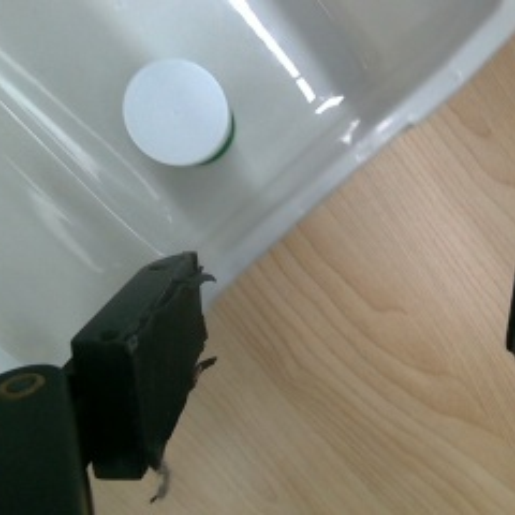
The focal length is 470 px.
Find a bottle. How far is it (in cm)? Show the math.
Position in the image: (177, 112)
Edge pixels: (136, 73), (218, 155)
Apparent size = √((218 - 136)² + (155 - 73)²) = 116 px
Real size ≈ 4.3 cm
Distance = focal length × real size / apparent size = 470 × 4.3 / 116 = 17.4 cm
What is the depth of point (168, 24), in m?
0.22
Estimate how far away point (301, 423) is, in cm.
27.3
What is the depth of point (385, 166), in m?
0.25
